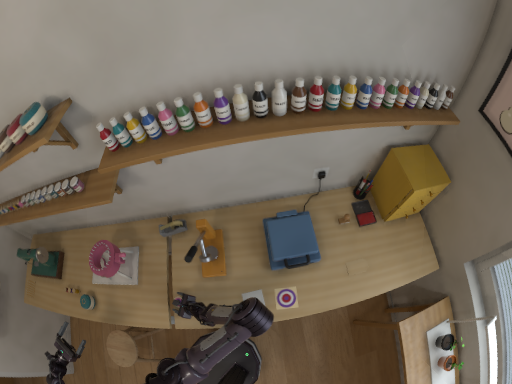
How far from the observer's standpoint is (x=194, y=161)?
825mm

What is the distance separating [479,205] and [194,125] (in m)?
1.20

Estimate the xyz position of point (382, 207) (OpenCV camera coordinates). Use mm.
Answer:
(681, 83, 1027)

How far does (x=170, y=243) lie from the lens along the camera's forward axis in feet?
5.22

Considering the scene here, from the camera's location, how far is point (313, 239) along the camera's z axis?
3.058 feet

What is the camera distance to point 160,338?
1.44 meters

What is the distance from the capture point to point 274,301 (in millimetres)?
898

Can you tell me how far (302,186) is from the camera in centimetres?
111.2

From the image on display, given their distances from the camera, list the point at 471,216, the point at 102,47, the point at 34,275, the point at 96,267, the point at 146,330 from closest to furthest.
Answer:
the point at 102,47 → the point at 471,216 → the point at 96,267 → the point at 34,275 → the point at 146,330

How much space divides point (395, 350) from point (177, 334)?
1.87m

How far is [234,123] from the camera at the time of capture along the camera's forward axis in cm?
56.8

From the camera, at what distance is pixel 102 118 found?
55.4cm

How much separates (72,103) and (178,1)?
0.45 metres

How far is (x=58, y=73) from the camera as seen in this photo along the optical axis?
36.7 cm

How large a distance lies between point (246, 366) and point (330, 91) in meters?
1.59

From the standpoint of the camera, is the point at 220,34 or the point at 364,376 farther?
the point at 364,376

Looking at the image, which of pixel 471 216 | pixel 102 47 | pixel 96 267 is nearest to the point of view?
pixel 102 47

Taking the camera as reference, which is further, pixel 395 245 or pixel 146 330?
pixel 146 330

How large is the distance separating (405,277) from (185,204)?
1.23m

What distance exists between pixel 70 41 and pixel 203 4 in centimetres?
36.4

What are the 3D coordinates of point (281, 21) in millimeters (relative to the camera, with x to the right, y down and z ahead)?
(62, -417, 412)

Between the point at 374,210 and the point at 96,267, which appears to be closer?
the point at 96,267

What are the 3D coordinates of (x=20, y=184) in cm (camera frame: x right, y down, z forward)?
(-128.6, -4.1, 67.2)
